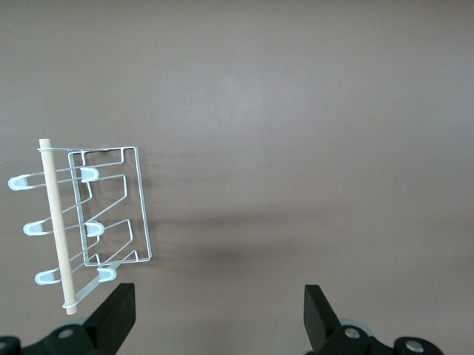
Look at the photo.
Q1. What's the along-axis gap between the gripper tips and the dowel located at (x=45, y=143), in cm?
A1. approx. 22.4 centimetres

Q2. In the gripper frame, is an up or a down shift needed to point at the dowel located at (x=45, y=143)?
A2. up

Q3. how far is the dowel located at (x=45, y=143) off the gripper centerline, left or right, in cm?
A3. left 24.9 centimetres

